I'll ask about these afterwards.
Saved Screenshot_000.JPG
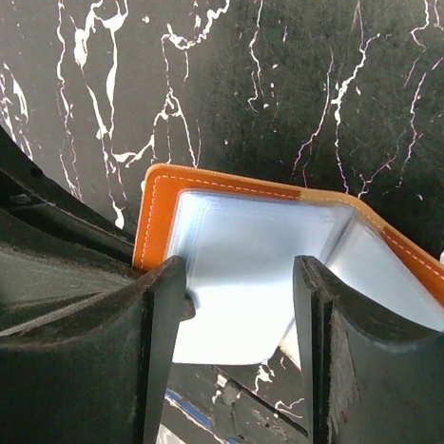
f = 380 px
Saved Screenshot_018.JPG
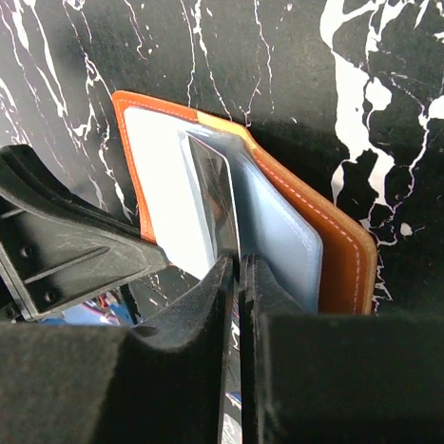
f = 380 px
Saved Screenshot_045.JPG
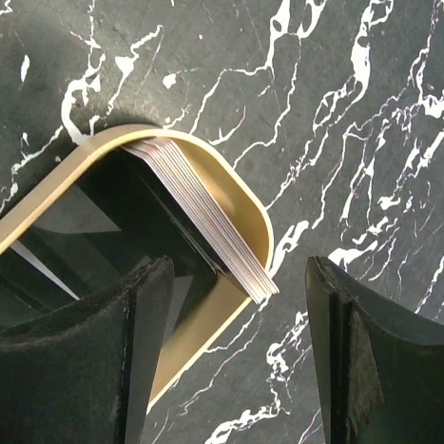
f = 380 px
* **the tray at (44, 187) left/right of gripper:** Left
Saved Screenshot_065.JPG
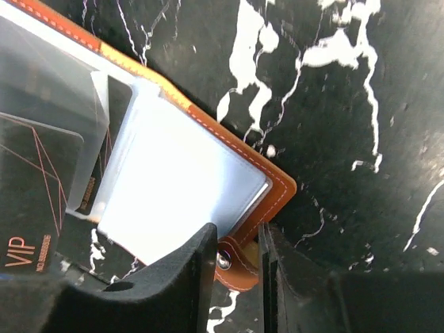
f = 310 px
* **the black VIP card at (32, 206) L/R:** Left
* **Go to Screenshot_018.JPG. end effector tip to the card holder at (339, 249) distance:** 4 centimeters
